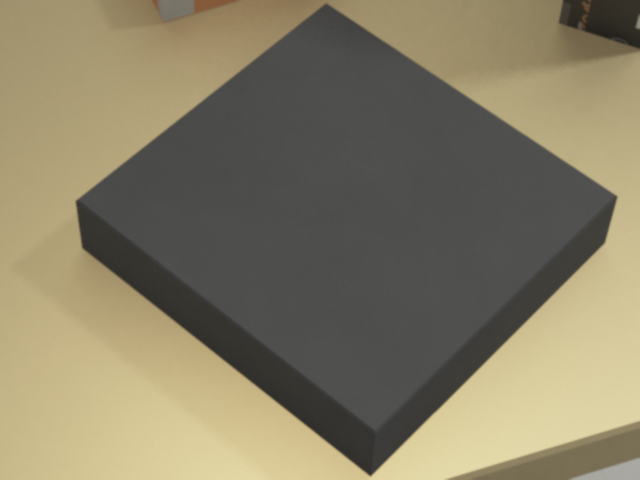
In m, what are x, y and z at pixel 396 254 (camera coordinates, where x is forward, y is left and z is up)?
(0.661, -0.029, -0.006)

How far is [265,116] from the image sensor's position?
0.700 meters

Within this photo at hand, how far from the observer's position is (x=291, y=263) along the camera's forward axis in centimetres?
65.7

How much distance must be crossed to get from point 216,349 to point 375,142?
0.107m

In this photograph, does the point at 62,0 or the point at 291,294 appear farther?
the point at 62,0

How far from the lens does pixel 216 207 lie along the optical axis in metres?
0.672

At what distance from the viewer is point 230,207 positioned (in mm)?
672

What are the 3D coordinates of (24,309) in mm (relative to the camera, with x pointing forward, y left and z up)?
(680, 117, -27)

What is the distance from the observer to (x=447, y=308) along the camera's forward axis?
2.120 feet

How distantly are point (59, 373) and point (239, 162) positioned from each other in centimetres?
10.9

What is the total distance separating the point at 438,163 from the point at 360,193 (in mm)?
35

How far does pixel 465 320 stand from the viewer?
64.3 centimetres

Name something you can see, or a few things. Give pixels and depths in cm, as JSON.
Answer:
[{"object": "box", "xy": [346, 232], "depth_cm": 66.6}]

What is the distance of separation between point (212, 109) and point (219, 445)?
0.142 meters

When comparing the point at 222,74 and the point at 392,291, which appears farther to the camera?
the point at 222,74

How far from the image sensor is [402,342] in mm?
637

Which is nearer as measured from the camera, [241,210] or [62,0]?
[241,210]

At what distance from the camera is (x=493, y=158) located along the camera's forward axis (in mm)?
690
